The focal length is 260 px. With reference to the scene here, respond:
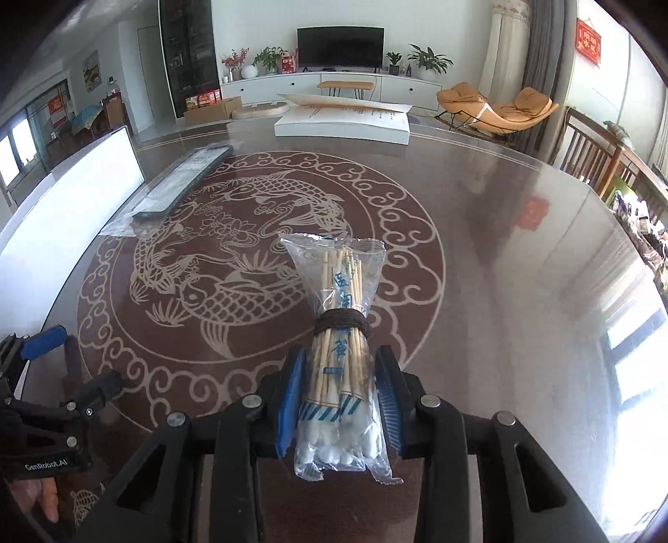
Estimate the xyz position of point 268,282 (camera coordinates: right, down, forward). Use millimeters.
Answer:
(-48, -3, 173)

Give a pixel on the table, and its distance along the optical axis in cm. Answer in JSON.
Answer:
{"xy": [501, 250], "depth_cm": 19.6}

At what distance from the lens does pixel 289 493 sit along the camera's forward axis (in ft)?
0.311

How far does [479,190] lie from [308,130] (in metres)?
0.257

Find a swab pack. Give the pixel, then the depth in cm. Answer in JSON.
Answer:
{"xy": [340, 355], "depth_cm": 10.6}

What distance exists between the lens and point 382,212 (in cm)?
22.0

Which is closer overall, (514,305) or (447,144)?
(514,305)

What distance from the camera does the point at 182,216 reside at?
0.225m

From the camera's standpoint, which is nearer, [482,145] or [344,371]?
[344,371]

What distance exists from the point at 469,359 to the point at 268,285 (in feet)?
0.456

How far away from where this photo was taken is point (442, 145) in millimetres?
339

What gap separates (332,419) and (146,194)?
0.326m

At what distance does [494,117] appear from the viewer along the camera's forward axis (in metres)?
1.222

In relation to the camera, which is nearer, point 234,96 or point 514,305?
point 514,305

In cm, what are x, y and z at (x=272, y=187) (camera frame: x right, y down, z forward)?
(-6.9, -10.4, 24.8)

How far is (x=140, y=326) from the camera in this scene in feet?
0.485

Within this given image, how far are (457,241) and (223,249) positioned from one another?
195mm

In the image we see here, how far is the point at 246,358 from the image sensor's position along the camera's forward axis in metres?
0.139

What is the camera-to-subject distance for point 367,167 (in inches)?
10.83
